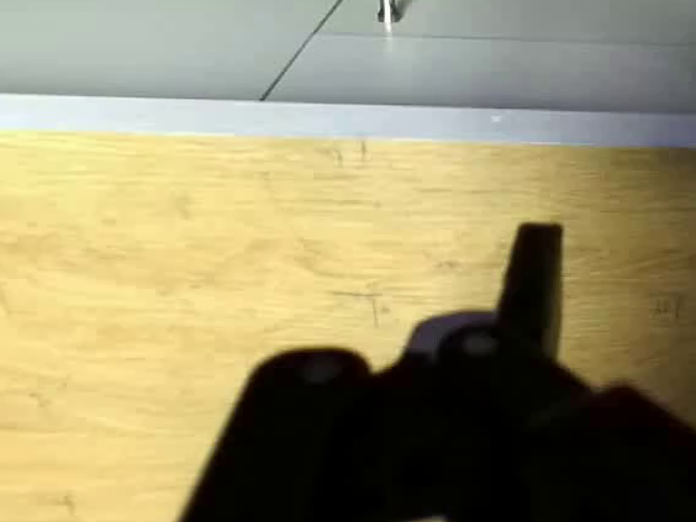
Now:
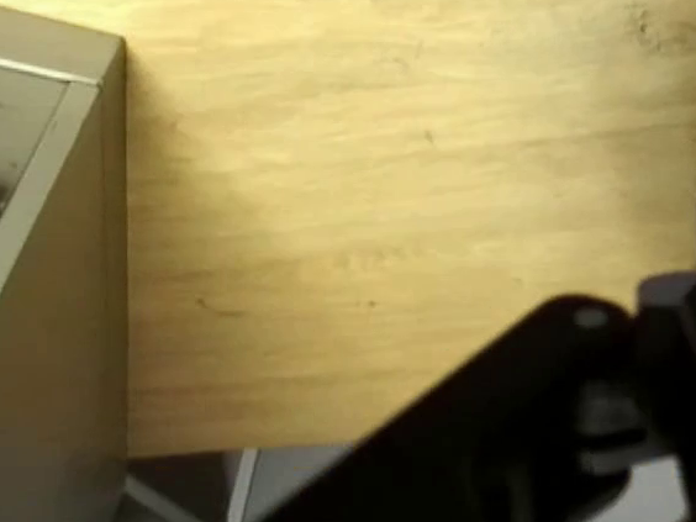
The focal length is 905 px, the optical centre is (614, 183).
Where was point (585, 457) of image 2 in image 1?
on the gripper
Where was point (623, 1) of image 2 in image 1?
hidden
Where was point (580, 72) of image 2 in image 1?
hidden
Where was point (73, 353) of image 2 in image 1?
out of view
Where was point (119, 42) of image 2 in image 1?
out of view
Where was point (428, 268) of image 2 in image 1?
out of view
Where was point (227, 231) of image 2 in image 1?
out of view
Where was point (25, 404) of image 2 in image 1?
out of view
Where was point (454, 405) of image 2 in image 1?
on the gripper
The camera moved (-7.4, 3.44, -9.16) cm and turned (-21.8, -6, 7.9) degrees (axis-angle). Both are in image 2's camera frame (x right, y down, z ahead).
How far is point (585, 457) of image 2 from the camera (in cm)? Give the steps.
In image 1: it moves with the camera, so can't triangulate
Depth by eye ≈ 12.0 cm
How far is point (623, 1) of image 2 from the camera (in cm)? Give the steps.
In image 1: hidden, so can't triangulate
Depth by eye ≈ 46.9 cm
